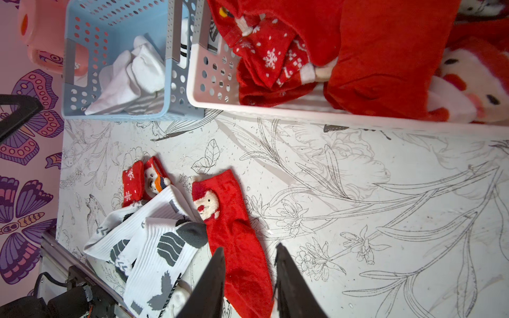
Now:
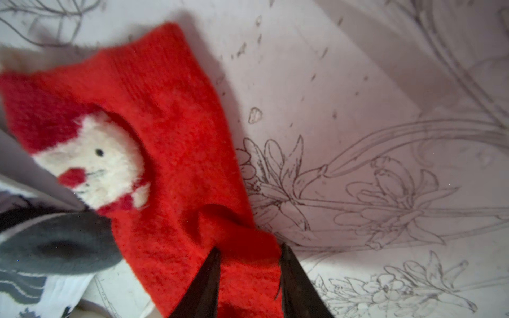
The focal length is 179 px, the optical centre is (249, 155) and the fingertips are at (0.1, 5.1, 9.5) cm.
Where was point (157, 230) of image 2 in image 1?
[219, 229]
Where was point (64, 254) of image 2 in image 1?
[193, 232]
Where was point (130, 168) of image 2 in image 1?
[215, 205]
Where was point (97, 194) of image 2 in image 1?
[205, 214]
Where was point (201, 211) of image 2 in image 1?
[234, 221]
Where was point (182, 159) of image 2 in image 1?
[229, 202]
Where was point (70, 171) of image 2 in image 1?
[200, 206]
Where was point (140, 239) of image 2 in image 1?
[214, 231]
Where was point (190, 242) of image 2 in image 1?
[229, 234]
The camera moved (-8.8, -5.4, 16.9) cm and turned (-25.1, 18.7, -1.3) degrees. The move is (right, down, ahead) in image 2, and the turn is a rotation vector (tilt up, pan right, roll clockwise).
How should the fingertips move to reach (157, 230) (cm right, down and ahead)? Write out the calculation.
In image 1: (219, 229)
Lens distortion: small, but non-square pixels can throw off triangulation
Depth by eye ≈ 9.2 cm
Right of the camera ≈ -4.8 cm
Down from the camera ≈ 3.6 cm
Offset = (right, down, depth) − fingertips = (-4.8, 3.6, 9.2) − (0.1, 5.1, 9.5) = (-4.9, -1.5, -0.3) cm
Is that point where the fingertips would close? maybe
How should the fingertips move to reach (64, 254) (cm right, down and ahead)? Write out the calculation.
In image 1: (193, 232)
Lens distortion: small
With the camera's turn undone = (193, 232) rotated by (25.1, -18.7, 1.3) degrees = (126, 152)
Disparity in y = 152 − 254 = -102 px
Pixels from centre = 152 − 155 = -3 px
Depth = (focal length × move down − pixels from centre × move ahead) / disparity = (179 × (-5.4) − (-3) × 16.9) / (-102) = (-966.6 − (-50.7)) / (-102) = -915.9 / (-102) = 9.0 cm
Right of the camera ≈ -9.3 cm
Down from the camera ≈ 4.6 cm
Offset = (right, down, depth) − fingertips = (-9.3, 4.6, 9.0) − (0.1, 5.1, 9.5) = (-9.4, -0.5, -0.5) cm
Is that point where the fingertips would close? no
